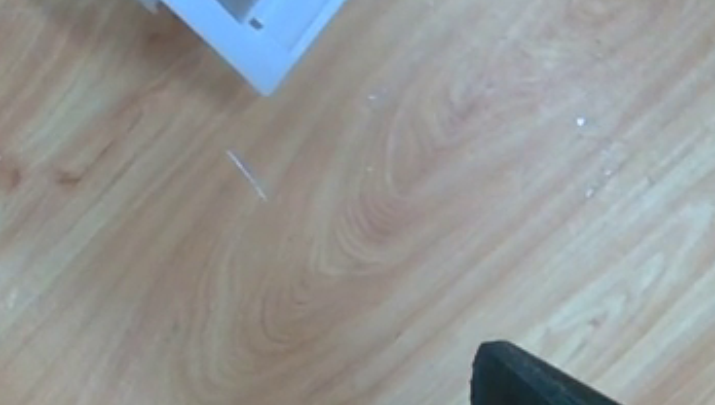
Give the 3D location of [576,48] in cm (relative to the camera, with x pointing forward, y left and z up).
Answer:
(34.0, -7.7, 5.6)

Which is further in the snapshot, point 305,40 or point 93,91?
point 93,91

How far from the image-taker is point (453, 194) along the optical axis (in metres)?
0.34

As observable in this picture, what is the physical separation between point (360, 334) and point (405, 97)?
0.09m

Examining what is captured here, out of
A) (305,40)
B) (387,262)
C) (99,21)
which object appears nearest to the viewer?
(305,40)

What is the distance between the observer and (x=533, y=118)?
13.36 inches

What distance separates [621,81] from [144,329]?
0.20m

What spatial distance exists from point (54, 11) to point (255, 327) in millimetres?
137

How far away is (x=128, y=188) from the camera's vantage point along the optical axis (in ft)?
1.04

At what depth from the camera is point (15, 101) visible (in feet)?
1.02

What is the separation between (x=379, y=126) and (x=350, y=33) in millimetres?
35

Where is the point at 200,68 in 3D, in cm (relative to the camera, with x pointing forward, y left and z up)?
(32.0, 5.8, 4.8)

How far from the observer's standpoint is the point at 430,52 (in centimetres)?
33.2

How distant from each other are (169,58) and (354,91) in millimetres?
68

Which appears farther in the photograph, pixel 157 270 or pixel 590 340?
pixel 590 340

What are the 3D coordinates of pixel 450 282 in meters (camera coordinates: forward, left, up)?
(0.339, -0.033, -0.030)

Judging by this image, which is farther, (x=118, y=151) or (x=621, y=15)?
(x=621, y=15)

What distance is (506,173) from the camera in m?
0.34

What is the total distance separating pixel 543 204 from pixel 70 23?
0.18 meters

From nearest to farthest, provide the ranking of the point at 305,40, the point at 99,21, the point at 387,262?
the point at 305,40
the point at 99,21
the point at 387,262

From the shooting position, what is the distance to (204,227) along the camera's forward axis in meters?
0.32

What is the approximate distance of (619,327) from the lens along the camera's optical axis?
0.35m

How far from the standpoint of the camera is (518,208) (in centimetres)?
34.1
